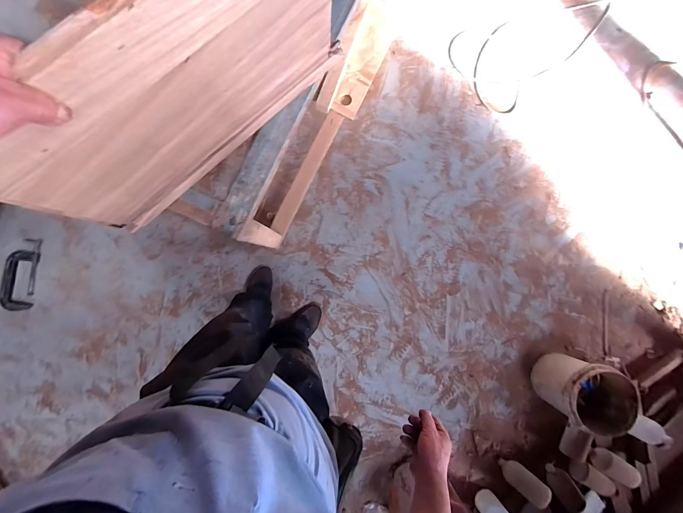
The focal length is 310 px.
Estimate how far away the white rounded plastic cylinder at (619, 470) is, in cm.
132.2
